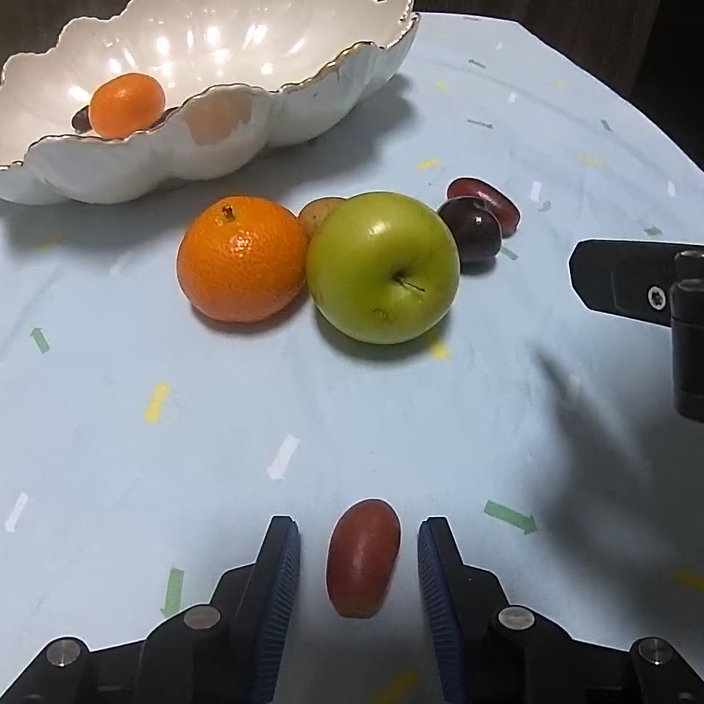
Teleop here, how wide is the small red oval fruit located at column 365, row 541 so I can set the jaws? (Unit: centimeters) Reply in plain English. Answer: That'd be about 1.7 cm.
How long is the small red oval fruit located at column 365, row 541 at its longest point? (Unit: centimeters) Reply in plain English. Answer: Looks like 3.2 cm.
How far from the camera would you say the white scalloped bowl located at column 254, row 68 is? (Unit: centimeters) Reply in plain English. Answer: Maybe 26.6 cm.
